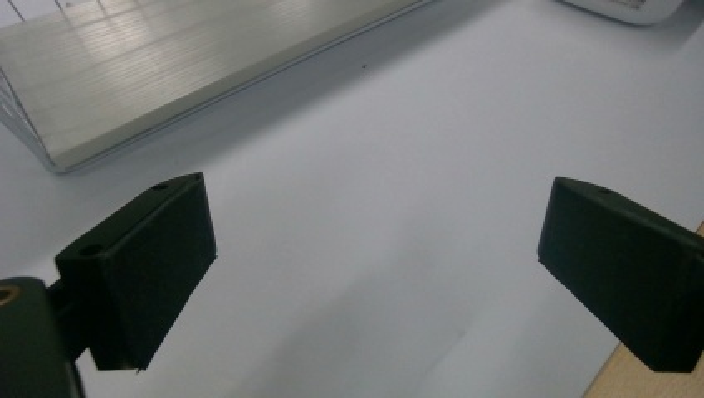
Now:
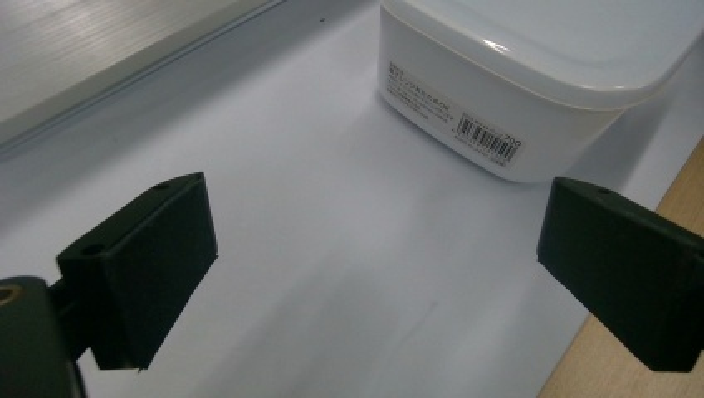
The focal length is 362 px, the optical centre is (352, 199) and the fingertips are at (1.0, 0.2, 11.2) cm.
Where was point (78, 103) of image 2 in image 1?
[148, 129]
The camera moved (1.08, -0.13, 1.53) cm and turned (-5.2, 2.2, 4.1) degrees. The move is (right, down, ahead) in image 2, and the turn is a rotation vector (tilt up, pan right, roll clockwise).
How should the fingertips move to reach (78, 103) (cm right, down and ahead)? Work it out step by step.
Match in image 1: (148, 129)
Lens distortion: small
Corrected for the turn = (148, 129) rotated by (5.2, -2.2, -4.1) degrees = (119, 108)
Shift in x = 119 − 78 = 41 px
Pixels from centre = 119 − 352 = -233 px
Depth = (focal length × move right − pixels from centre × move ahead) / shift = (362 × 1.08 − (-233) × 1.53) / 41 = (390.96 − (-356.49)) / 41 = 747.45 / 41 = 18.2 cm
Right of the camera = (x − centre x) × depth / focal length = (78 − 352) × 18.2 / 362 = -13.8 cm
Down from the camera = (y − centre y) × depth / focal length = (103 − 199) × 18.2 / 362 = -4.8 cm
From the fingertips = (right, down, depth) − fingertips = (-13.8, -4.8, 18.2) − (1.0, 0.2, 11.2) = (-14.8, -5.0, 7.0) cm
Between the fingers? no
